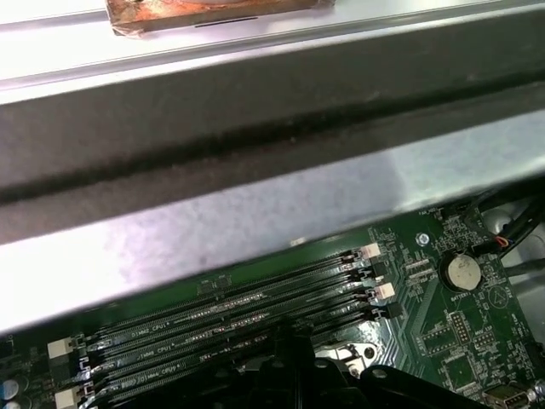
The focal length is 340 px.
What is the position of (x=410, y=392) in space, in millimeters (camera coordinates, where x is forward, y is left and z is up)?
(90, -37, -49)

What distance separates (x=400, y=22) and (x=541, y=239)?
0.613 feet

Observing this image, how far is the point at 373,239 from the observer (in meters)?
0.191

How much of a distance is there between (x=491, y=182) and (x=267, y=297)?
0.490 ft

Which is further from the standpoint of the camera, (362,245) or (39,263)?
(362,245)

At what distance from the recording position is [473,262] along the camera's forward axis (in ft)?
0.621

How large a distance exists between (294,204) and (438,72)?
0.069 ft

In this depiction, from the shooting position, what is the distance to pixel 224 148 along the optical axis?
1.21 inches

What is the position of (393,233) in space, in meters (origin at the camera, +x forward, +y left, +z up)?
(0.194, -0.070, -0.014)

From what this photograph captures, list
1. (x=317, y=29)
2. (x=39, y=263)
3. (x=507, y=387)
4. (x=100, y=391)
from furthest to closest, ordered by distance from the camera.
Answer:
1. (x=317, y=29)
2. (x=507, y=387)
3. (x=100, y=391)
4. (x=39, y=263)

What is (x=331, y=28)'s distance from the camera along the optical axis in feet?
0.815

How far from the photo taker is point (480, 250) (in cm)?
19.6

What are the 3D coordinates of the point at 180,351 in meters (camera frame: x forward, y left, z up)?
(0.163, 0.044, -0.069)

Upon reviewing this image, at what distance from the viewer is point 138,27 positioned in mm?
220

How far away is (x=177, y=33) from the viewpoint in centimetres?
22.9

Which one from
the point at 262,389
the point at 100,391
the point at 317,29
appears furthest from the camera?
the point at 317,29

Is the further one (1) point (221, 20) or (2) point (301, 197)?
(1) point (221, 20)

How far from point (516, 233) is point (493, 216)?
0.016 meters

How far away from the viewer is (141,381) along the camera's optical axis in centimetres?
15.8

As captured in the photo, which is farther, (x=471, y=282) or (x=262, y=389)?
(x=471, y=282)

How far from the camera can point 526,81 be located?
3.8cm

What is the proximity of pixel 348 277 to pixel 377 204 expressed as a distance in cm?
15.2
